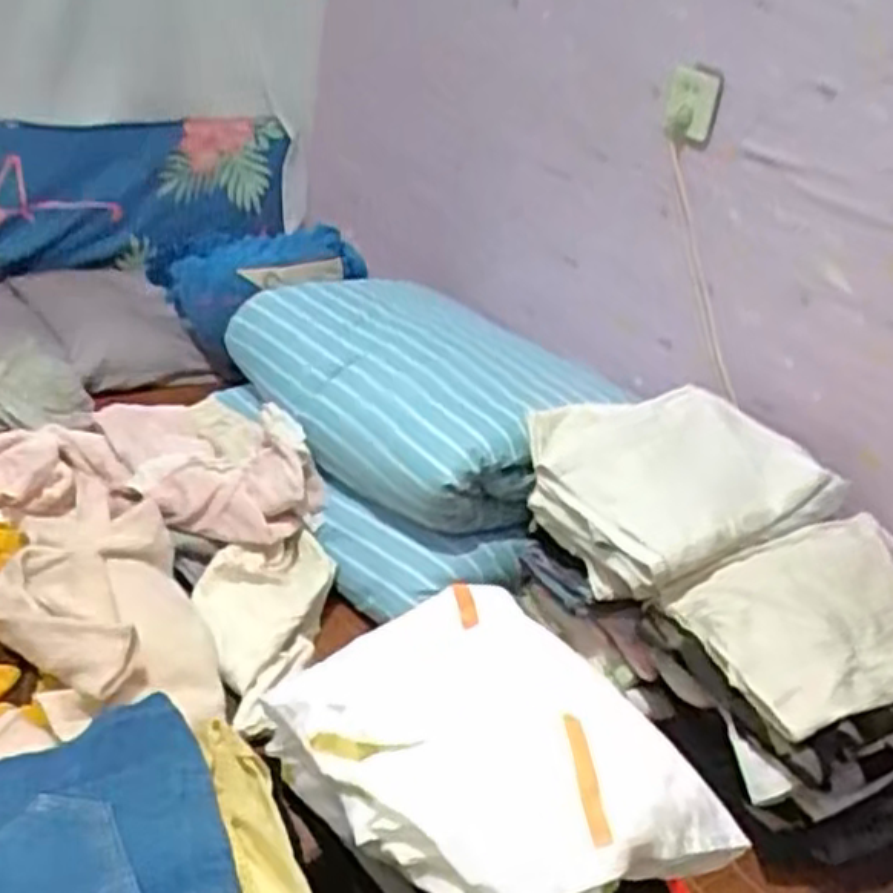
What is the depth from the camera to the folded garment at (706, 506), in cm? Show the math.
Edge pixels: (536, 524), (838, 474)
True size parallel to the image plane ≈ 37.5 cm
Size in the image = sqrt((838 - 536)^2 + (524 - 474)^2) = 306 px
Focal length ≈ 1020 px
Depth = focal length * true size / size in the image = 1020 * 37.5 / 306 = 125.0 cm
